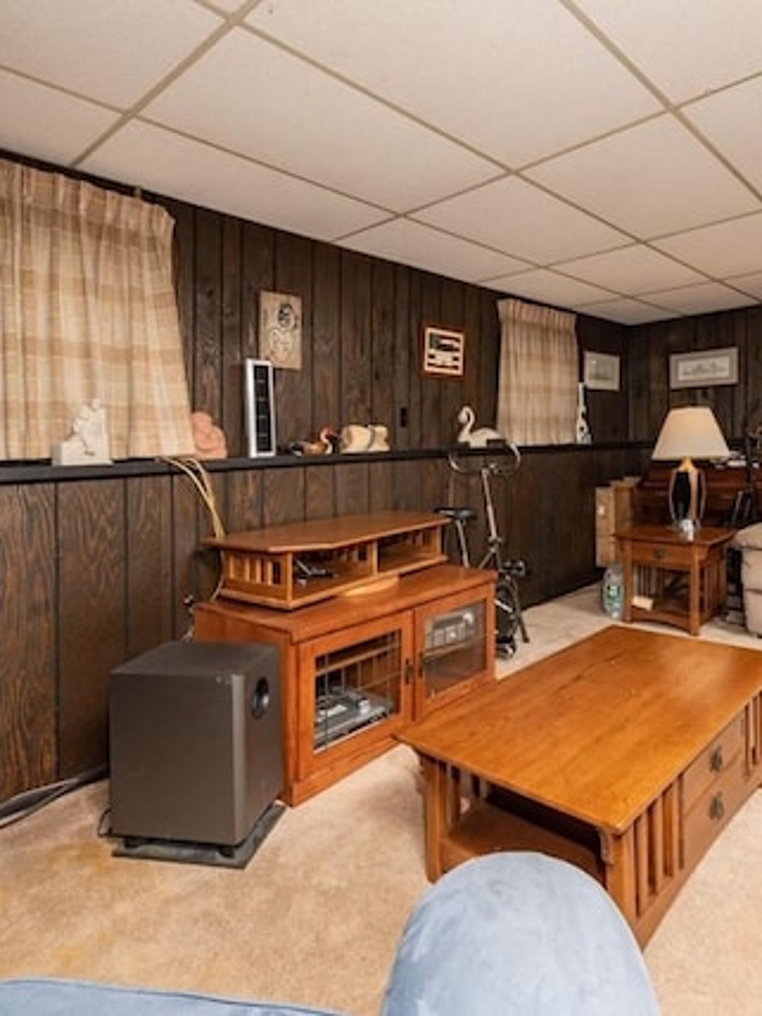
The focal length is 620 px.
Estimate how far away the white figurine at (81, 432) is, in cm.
216.6
